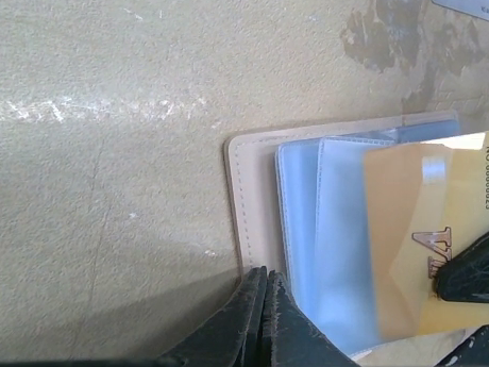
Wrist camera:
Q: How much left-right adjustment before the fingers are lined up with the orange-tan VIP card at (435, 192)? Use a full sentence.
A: The left/right displacement of the orange-tan VIP card relative to the tool tip is 6 cm to the right.
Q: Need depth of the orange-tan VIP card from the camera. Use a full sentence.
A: The orange-tan VIP card is at a depth of 15 cm.
